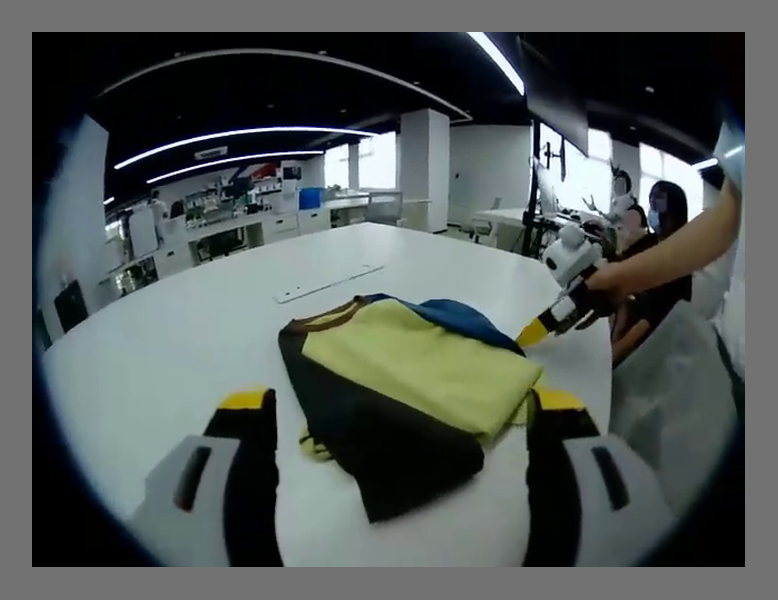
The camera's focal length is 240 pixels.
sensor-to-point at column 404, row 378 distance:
0.27m
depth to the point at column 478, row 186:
4.83m
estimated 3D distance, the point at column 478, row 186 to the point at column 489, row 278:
5.18m
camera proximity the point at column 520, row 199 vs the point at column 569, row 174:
The point at column 569, row 174
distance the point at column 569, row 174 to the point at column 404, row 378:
5.08m
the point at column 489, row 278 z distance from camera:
0.57m
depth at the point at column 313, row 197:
2.42m
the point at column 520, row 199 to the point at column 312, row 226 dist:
4.31m
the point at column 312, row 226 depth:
2.36m
